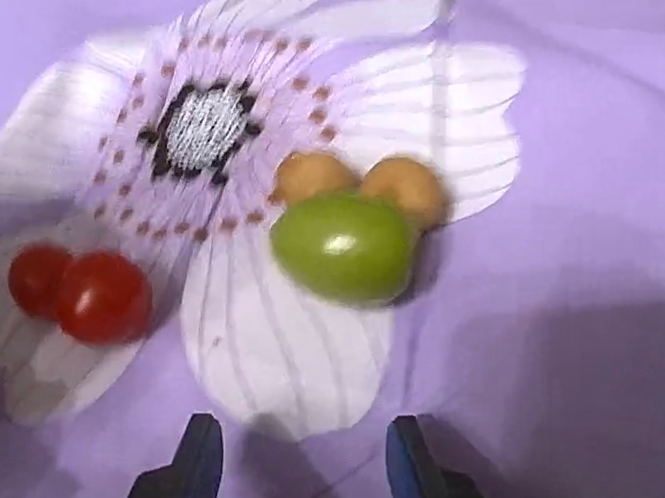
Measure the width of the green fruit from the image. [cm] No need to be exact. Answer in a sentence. Side to side, the width of the green fruit is about 3 centimeters.
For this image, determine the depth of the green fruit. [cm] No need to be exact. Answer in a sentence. The green fruit appears at a camera distance of 13 centimeters.
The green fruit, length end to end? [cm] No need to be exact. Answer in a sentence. Taking its longest dimension, the green fruit measures about 4 centimeters.
